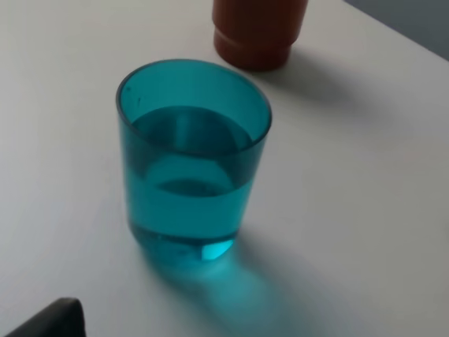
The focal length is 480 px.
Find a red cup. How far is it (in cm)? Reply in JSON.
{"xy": [256, 31], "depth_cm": 38.4}
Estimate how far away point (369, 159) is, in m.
0.363
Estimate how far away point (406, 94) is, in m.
0.428
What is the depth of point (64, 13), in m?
0.413
